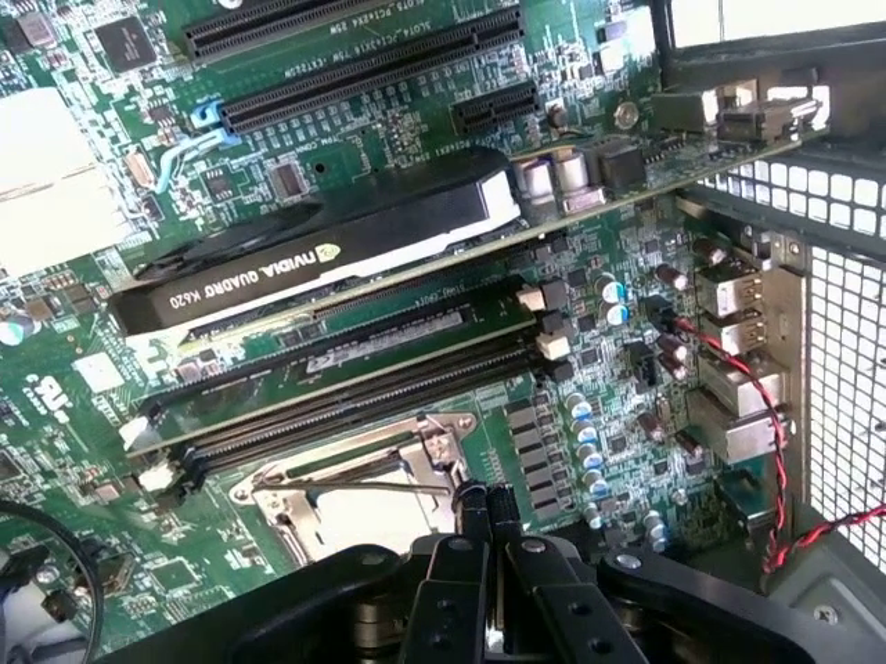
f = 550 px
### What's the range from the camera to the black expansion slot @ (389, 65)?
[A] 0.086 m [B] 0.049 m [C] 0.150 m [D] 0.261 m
[C]

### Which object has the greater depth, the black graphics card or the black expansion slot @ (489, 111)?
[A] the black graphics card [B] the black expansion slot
[B]

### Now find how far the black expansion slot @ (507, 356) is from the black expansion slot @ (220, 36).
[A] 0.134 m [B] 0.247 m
[A]

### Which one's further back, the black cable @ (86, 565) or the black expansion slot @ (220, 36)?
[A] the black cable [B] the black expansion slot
[A]

